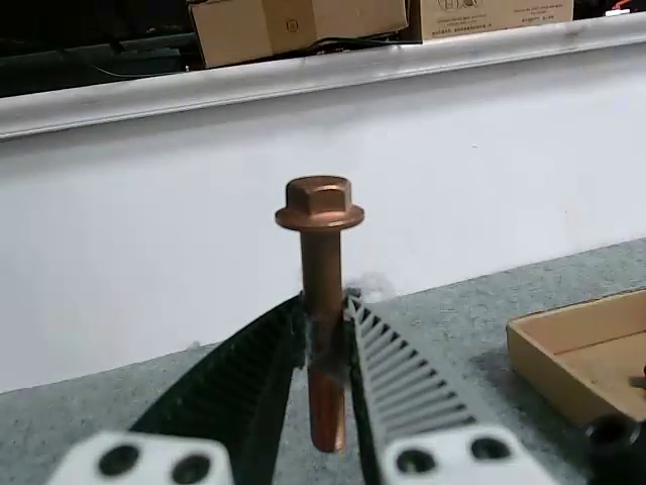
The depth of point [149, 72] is 40 centimetres.
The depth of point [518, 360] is 36 centimetres.
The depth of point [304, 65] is 40 centimetres.
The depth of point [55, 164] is 41 centimetres.
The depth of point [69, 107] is 38 centimetres.
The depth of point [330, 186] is 11 centimetres.
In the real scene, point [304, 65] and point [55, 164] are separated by 24 centimetres, point to point.
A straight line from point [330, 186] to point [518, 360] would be 30 centimetres long.
